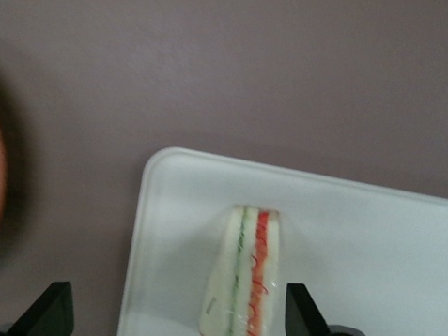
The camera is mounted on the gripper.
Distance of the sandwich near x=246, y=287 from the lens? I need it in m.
About 0.325 metres
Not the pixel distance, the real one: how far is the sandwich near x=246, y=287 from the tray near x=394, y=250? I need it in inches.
About 6.8 inches
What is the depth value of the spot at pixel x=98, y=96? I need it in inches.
About 14.2 inches
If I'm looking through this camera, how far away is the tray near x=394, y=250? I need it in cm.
About 39.0 centimetres
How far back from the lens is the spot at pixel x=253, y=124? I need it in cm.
About 36.9 centimetres
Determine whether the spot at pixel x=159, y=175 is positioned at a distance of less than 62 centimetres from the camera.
Yes
